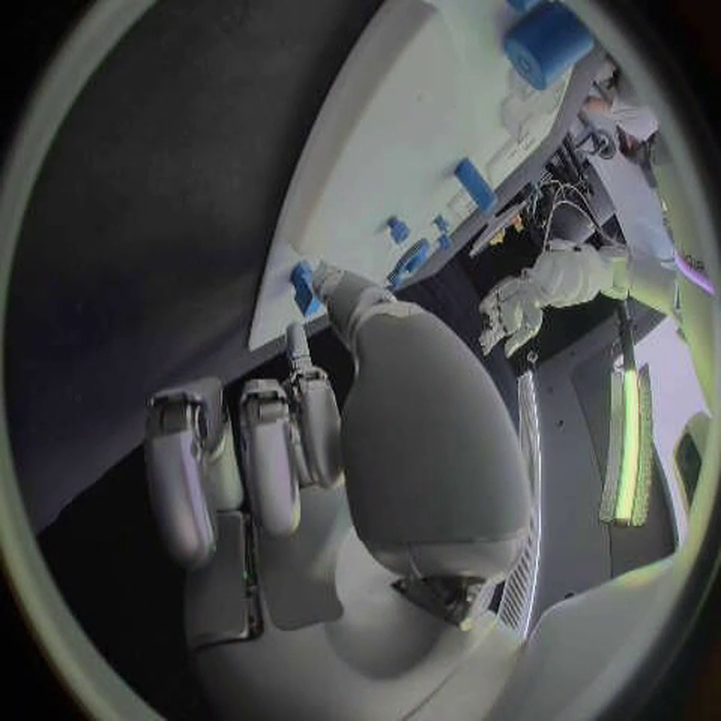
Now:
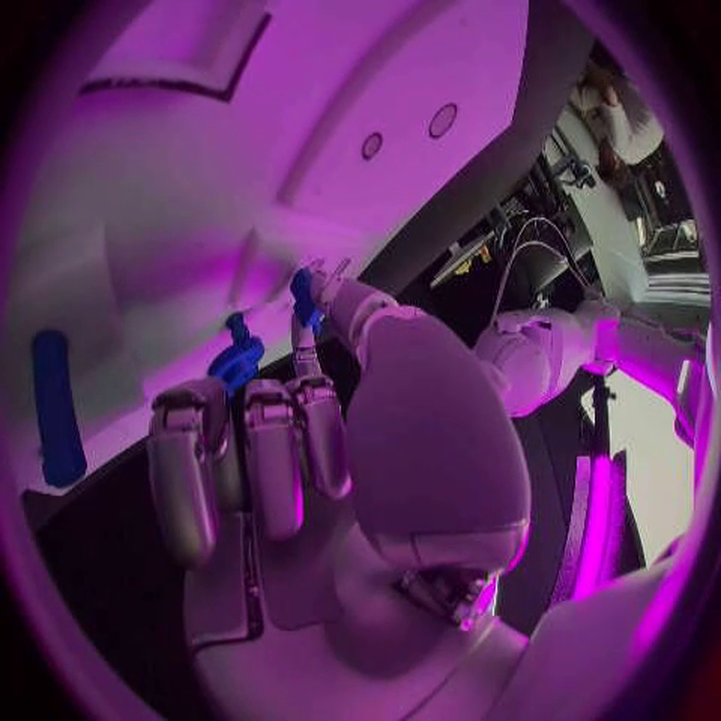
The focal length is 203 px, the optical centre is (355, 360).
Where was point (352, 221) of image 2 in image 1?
[489, 182]
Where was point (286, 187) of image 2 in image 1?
[489, 163]
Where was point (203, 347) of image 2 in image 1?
[420, 231]
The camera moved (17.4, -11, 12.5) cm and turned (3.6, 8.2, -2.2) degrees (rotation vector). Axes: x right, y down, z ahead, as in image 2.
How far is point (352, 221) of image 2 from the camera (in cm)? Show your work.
Match in image 1: (489, 182)
Lens distortion: too large to triangulate
Depth ≈ 12.9 cm
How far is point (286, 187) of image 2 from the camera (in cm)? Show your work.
Match in image 1: (489, 163)
Lens distortion: too large to triangulate
Depth ≈ 7.6 cm
